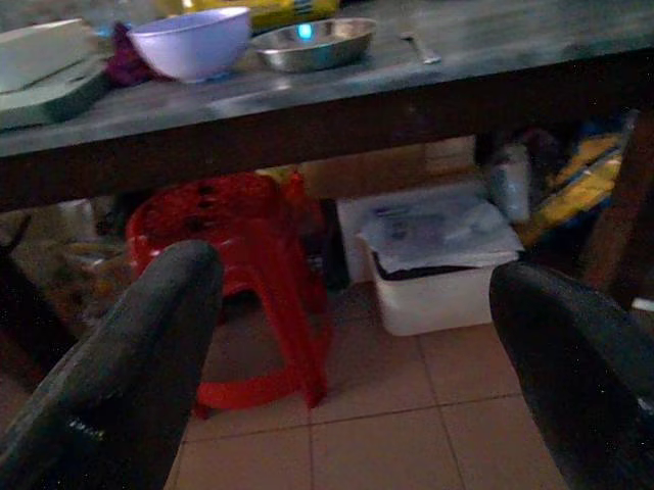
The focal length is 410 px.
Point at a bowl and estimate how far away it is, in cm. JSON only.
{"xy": [191, 48], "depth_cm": 45.6}
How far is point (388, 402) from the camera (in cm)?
92.8
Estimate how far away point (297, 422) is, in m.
0.926
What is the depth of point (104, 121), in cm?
44.2
